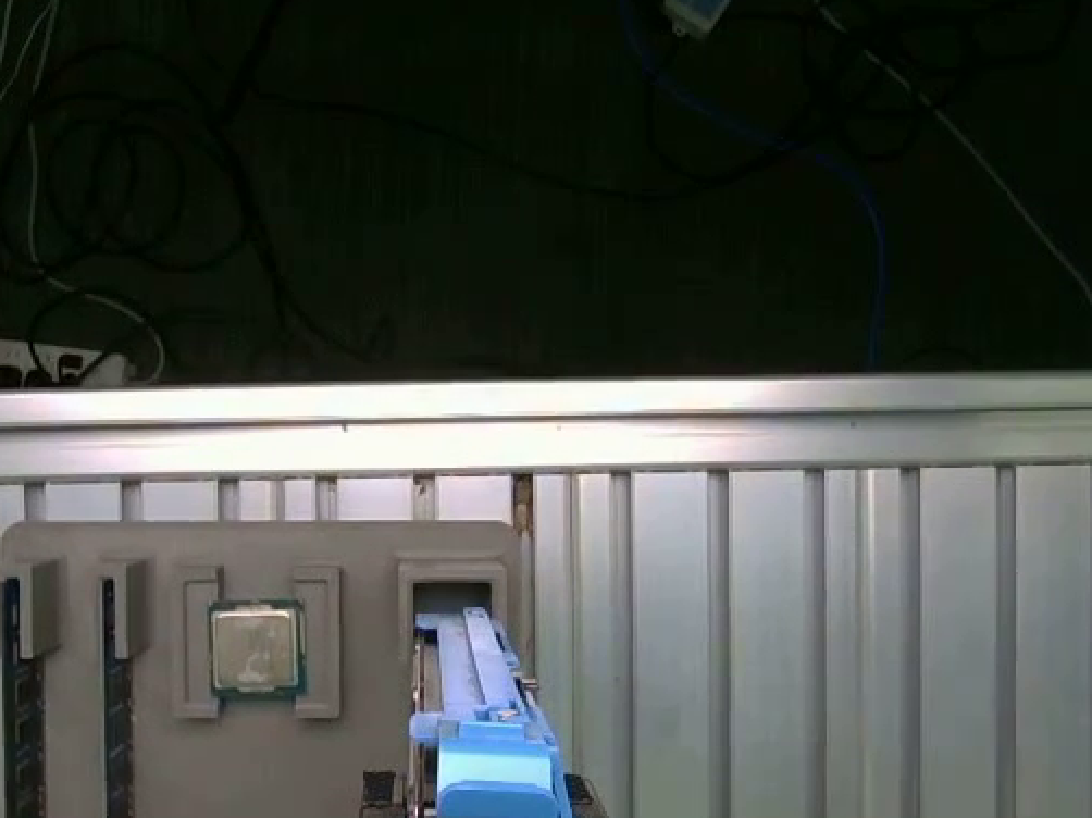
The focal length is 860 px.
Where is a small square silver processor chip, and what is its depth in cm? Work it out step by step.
Position in the image: (255, 636)
Edges: (255, 603), (255, 695)
Apparent size = 695 - 603 = 92 px
Physical size ~ 3.5 cm
Depth = focal length * physical size / apparent size = 860 * 3.5 / 92 = 32.7 cm
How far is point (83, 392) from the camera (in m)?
0.346
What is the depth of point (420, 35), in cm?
115.2
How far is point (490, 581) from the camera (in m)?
0.309
